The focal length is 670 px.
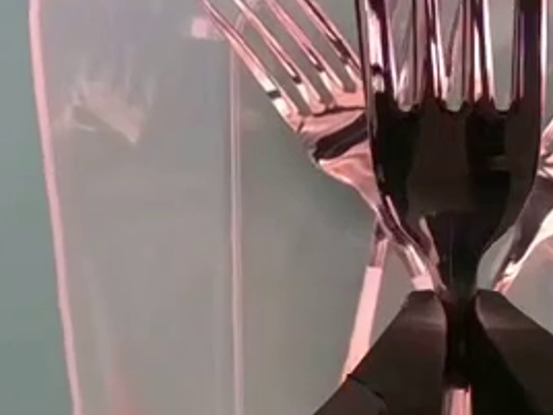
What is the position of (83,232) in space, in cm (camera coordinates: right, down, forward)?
(-5.7, 0.8, 22.0)

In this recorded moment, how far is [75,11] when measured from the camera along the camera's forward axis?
200 mm

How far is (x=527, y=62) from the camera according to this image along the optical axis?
0.312ft

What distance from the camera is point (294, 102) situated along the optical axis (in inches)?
7.11

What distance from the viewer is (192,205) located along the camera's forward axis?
210mm

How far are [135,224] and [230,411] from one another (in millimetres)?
69

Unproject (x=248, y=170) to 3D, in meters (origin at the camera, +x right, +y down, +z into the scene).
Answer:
(-0.007, -0.011, 0.202)

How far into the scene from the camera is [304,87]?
18.0 centimetres

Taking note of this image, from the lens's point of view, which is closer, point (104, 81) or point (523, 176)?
point (523, 176)

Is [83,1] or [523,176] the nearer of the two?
[523,176]

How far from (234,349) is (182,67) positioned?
0.089 m

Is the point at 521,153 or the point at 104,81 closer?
the point at 521,153

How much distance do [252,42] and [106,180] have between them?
62mm

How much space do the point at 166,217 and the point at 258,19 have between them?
6.6 centimetres

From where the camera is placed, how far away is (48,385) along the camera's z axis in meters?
0.239

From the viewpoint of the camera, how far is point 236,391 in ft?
0.739

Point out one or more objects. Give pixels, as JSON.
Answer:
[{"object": "clear bin", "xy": [58, 155]}, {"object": "fork", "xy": [479, 11]}]

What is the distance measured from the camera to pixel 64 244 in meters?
0.222
